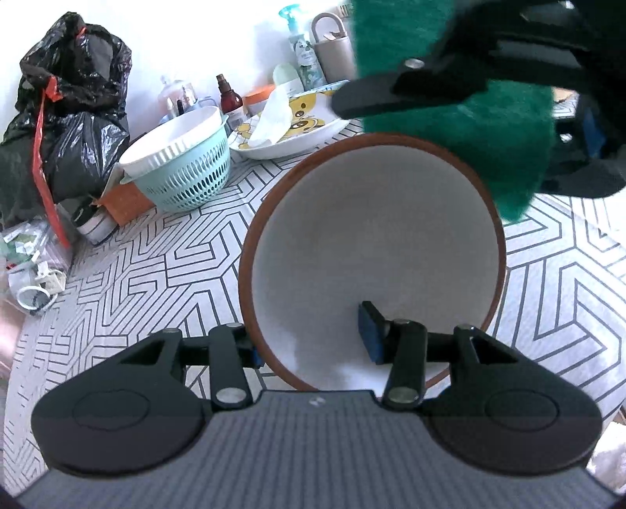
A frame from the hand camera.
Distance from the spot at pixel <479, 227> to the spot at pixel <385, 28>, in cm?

9.0

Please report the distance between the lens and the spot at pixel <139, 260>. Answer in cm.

31.5

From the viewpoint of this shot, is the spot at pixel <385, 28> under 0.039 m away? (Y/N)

N

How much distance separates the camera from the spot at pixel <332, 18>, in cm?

48.3

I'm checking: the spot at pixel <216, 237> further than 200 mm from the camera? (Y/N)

Y

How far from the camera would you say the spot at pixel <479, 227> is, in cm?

10.8

